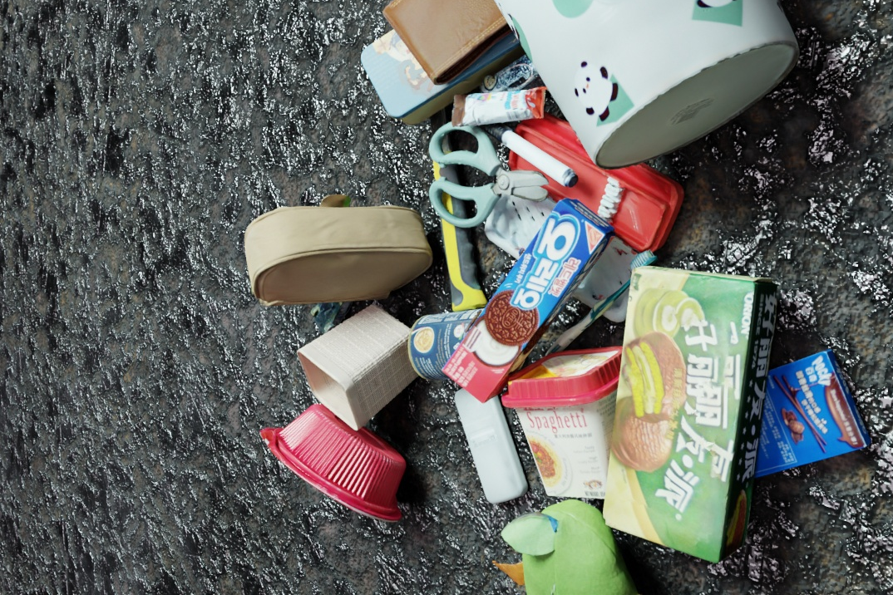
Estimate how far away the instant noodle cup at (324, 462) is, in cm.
91.0
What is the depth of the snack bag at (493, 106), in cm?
77.4
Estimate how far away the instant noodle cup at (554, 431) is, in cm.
74.4
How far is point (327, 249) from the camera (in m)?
0.82
